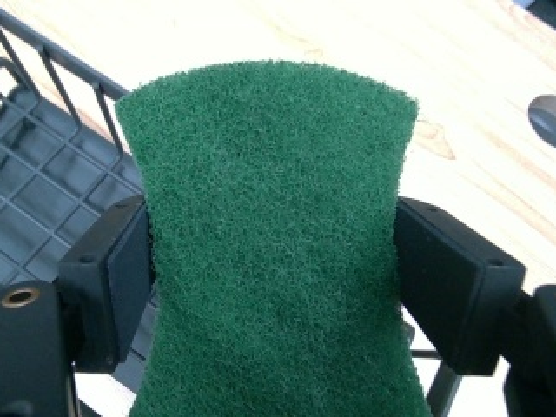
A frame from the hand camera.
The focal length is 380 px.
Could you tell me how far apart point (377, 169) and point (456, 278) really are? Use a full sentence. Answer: The Euclidean distance from point (377, 169) to point (456, 278) measures 2.7 cm.
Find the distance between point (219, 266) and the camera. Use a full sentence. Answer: Relative to the camera, point (219, 266) sits at a depth of 8.1 cm.
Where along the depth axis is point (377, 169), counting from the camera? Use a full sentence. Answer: Point (377, 169) sits 8.5 cm from the camera.
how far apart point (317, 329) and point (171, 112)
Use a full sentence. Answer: distance from point (317, 329) to point (171, 112) is roughly 5.6 cm
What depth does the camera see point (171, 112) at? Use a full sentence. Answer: The z-distance from the camera to point (171, 112) is 7.8 cm.
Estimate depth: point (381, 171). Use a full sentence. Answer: The camera's distance to point (381, 171) comes out to 8.5 cm.
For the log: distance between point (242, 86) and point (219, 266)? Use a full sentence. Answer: The vector from point (242, 86) to point (219, 266) has a length of 3.9 cm.
